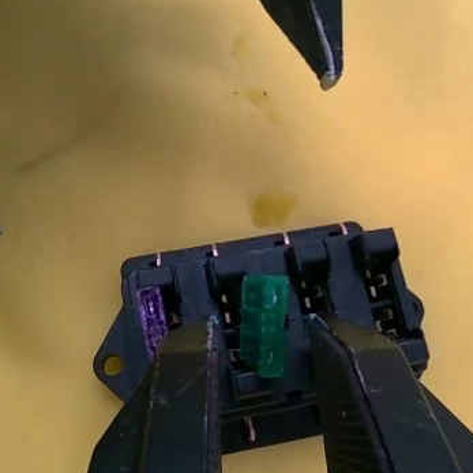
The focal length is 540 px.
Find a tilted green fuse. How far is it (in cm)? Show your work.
Pixel: (262, 322)
Edges: (260, 376), (266, 274)
Span in pixels = sqrt((266 - 260)^2 + (376 - 274)^2) = 102 px
True span: about 2.1 cm
Depth = focal length * true span / span in pixels = 540 * 2.1 / 102 = 11.1 cm
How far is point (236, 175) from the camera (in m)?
0.151
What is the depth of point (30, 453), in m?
0.126
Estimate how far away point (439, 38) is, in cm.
16.8
